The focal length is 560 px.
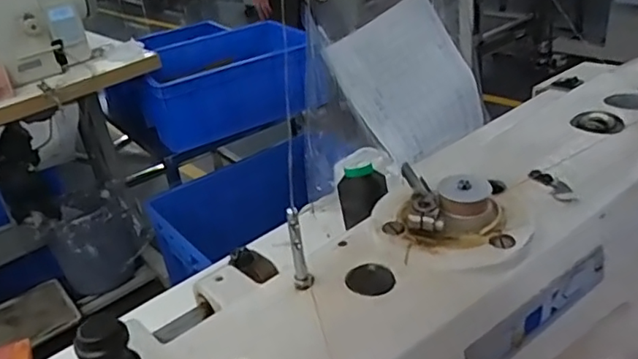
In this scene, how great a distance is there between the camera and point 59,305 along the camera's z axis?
1.541m

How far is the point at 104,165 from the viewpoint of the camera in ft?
5.408

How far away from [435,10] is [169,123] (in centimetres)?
90.2

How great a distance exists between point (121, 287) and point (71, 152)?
0.462 meters

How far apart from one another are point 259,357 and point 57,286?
157.5 cm

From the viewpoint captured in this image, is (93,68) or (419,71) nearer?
(419,71)

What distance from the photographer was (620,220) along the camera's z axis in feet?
0.999

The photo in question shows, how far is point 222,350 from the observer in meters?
0.227

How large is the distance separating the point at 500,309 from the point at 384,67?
17.92 inches

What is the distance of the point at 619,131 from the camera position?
0.349 metres

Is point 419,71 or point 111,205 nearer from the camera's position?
point 419,71

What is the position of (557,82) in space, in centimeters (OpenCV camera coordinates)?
(20.2, -8.3, 48.7)

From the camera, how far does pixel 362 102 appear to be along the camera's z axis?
66.8 cm

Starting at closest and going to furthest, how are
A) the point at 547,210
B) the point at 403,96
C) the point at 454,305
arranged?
the point at 454,305 → the point at 547,210 → the point at 403,96

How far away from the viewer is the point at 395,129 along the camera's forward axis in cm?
65.4

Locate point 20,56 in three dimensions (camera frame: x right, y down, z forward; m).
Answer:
(-0.712, -0.293, 1.309)

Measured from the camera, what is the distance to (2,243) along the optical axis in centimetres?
156.6

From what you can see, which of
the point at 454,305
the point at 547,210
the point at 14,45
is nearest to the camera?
the point at 454,305

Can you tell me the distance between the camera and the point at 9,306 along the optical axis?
5.250 feet

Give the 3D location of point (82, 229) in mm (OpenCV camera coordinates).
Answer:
(-637, 134, 1493)

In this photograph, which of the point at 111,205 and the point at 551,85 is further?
the point at 111,205

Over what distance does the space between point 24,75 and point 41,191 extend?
0.281 m

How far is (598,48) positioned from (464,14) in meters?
2.248
